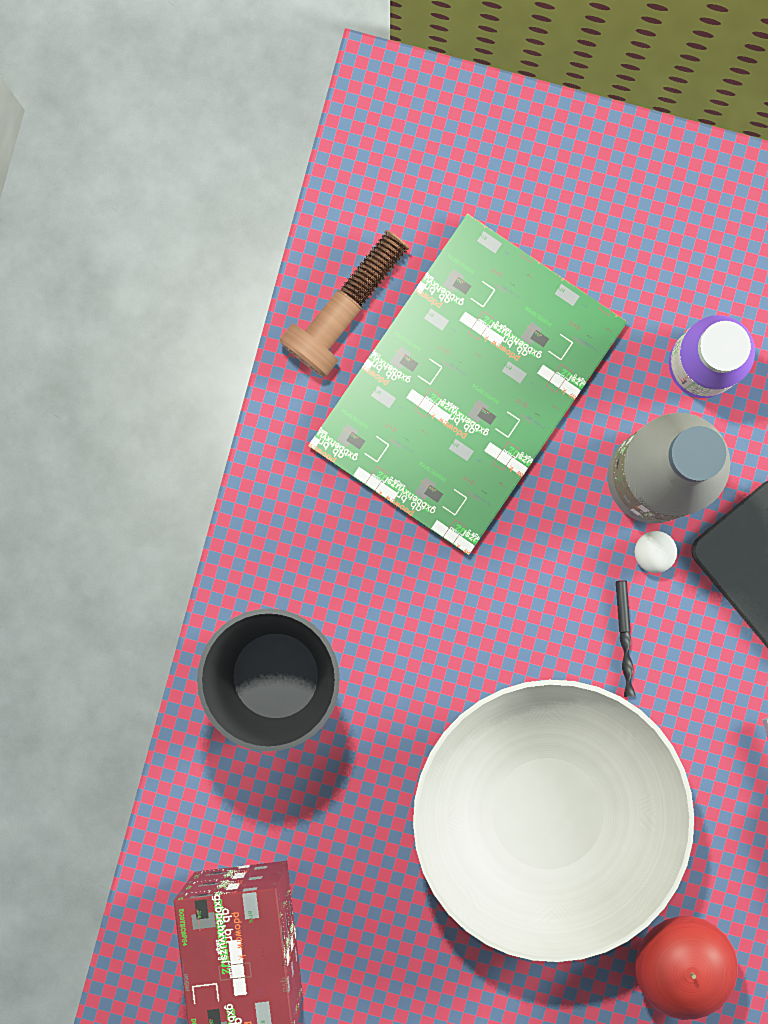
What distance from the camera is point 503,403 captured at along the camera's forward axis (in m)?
1.598

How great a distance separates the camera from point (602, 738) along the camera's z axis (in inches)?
62.39

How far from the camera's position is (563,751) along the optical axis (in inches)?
62.80

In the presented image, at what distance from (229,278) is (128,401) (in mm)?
149

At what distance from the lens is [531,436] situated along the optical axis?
5.240 ft

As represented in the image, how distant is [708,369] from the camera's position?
1.522m

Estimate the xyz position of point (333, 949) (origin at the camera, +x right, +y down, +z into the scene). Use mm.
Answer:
(-32, 278, 1595)

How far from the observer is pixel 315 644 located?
1543 millimetres

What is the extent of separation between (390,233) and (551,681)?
0.987 ft

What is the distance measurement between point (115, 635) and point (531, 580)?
808 millimetres

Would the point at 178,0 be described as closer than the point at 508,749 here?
No

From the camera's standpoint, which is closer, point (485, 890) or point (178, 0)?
point (485, 890)

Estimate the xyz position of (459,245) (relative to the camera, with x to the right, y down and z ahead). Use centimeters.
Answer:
(4.8, -17.0, 160.2)

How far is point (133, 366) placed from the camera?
2.343 metres

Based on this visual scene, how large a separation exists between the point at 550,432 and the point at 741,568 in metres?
0.149

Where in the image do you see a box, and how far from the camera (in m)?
(239, 946), 1.432 m

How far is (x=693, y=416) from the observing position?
1467mm
